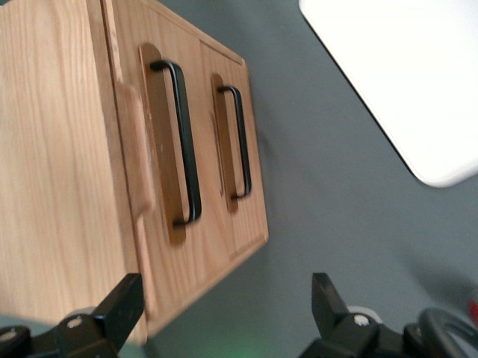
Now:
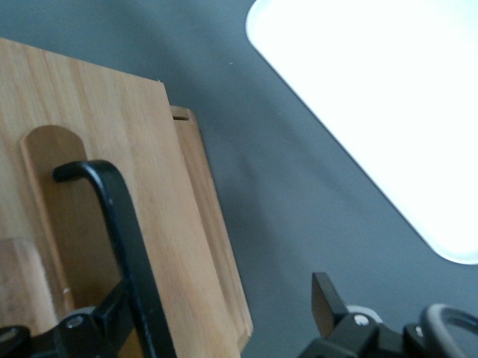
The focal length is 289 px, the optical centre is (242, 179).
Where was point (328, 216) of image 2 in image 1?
[342, 151]
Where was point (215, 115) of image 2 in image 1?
[265, 68]
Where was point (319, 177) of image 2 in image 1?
[339, 121]
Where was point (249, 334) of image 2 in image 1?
[267, 240]
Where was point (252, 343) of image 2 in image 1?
[267, 251]
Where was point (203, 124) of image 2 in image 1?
[254, 74]
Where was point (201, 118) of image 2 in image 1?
[253, 70]
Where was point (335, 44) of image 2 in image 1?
[366, 21]
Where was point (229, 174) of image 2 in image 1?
[269, 114]
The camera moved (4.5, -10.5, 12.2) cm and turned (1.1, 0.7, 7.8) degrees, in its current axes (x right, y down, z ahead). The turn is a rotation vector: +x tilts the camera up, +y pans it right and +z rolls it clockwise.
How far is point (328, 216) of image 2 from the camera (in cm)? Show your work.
Match in image 1: (342, 151)
Lens distortion: small
With the camera's turn undone = (342, 151) rotated by (-1.1, -0.7, -7.8) degrees = (334, 144)
Parallax in y = 144 - 216 = -72 px
Pixels from centre = 144 - 179 = -35 px
Depth = (focal length * move down - pixels from centre * move ahead) / parallax = (289 * (-10.5) - (-35) * 12.2) / (-72) = (-3034.5 - (-427)) / (-72) = -2607.5 / (-72) = 36.2 cm
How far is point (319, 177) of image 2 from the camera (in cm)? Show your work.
Match in image 1: (339, 121)
Lens distortion: small
With the camera's turn undone = (339, 121) rotated by (-1.1, -0.7, -7.8) degrees = (326, 115)
Parallax in y = 115 - 177 = -62 px
Pixels from centre = 115 - 179 = -64 px
Depth = (focal length * move down - pixels from centre * move ahead) / parallax = (289 * (-10.5) - (-64) * 12.2) / (-62) = (-3034.5 - (-780.8)) / (-62) = -2253.7 / (-62) = 36.3 cm
